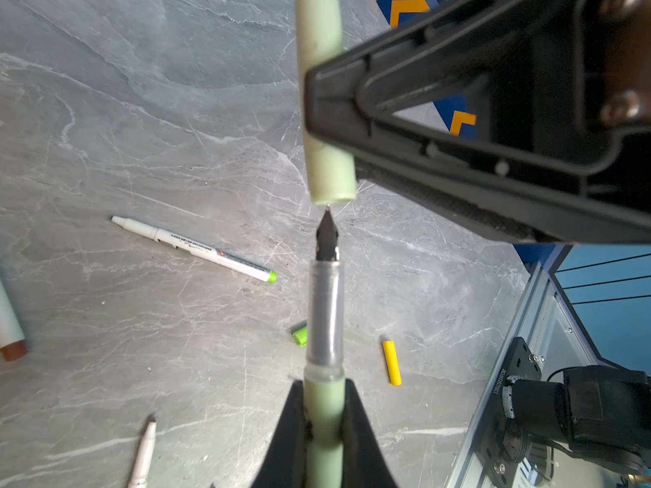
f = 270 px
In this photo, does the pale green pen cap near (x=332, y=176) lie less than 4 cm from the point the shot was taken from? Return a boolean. false
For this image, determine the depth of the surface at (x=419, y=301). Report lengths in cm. around 35.3 cm
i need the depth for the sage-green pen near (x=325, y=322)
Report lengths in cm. around 7.4 cm
